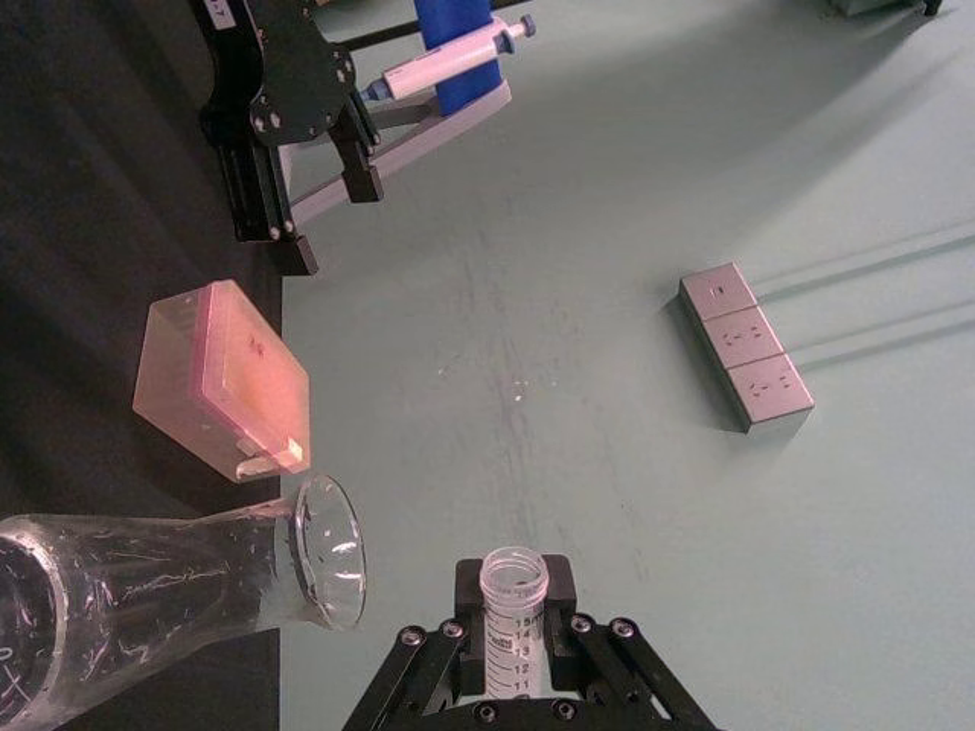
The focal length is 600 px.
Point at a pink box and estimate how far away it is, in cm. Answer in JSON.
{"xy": [221, 384], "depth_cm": 33.2}
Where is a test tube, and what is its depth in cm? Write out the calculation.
Location: (512, 571)
Edges: (485, 622), (541, 622)
Apparent size = 541 - 485 = 56 px
True size: about 1.4 cm
Depth = focal length * true size / apparent size = 600 * 1.4 / 56 = 15.0 cm
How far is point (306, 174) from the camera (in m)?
1.226
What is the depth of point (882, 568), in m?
0.681
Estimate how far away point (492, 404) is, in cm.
88.0
